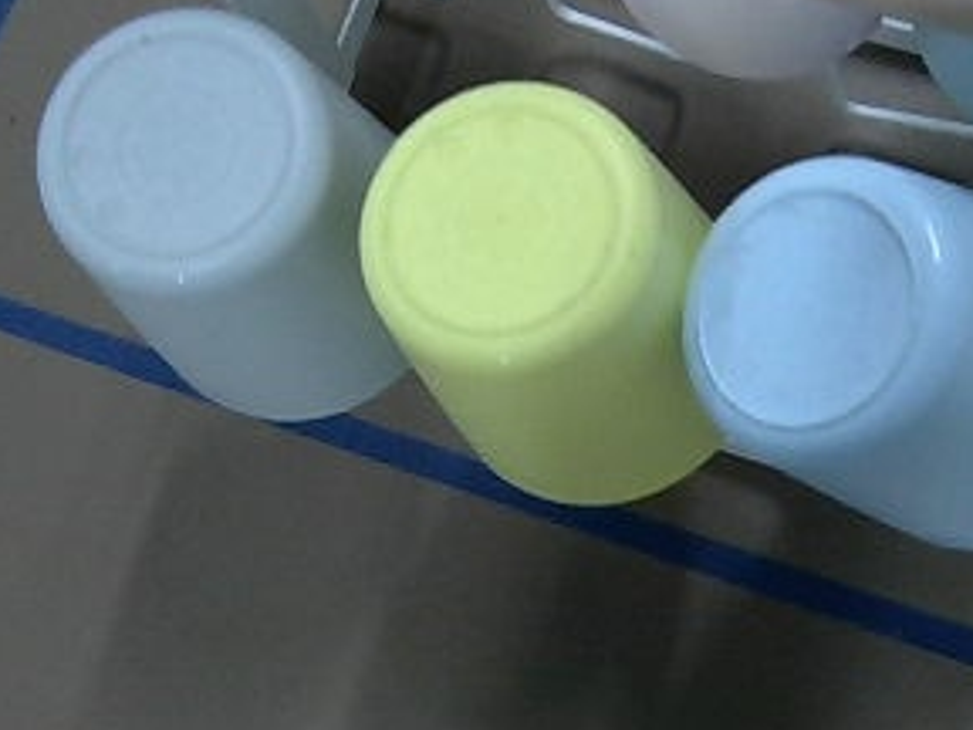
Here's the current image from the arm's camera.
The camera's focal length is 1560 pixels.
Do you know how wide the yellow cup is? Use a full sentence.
The yellow cup has a width of 60 mm.
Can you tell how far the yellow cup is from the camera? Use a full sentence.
Measured from the camera, the yellow cup is 279 mm away.
